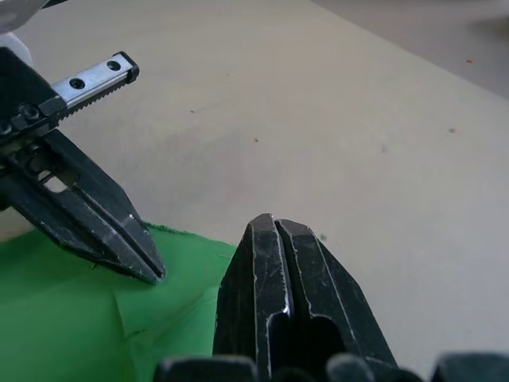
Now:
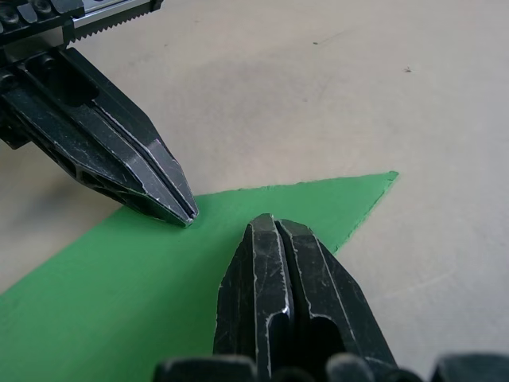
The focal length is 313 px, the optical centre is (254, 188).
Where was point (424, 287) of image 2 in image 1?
hidden
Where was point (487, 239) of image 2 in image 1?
hidden
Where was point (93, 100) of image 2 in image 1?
moved
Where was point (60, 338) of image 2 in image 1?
out of view
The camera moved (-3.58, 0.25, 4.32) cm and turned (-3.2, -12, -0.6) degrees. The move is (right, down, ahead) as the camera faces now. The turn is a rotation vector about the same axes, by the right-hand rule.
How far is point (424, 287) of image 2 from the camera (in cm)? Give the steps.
Match in image 1: hidden, so can't triangulate
Estimated depth ≈ 9.3 cm
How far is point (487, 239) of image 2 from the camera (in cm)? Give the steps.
Match in image 1: hidden, so can't triangulate
Estimated depth ≈ 9.9 cm
